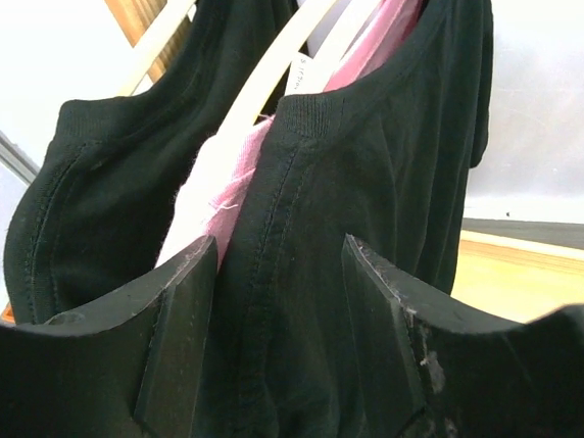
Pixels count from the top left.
Query: If a hand at the photo's centre retreats from the t-shirt at pixel (89, 226), does it go left or right? Return JSON.
Result: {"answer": "right"}
Query: If a hook dragged the t-shirt at pixel (89, 226) horizontally until it reached the nearer side edge of the picture, would it move left or right? Return JSON.
Result: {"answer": "left"}
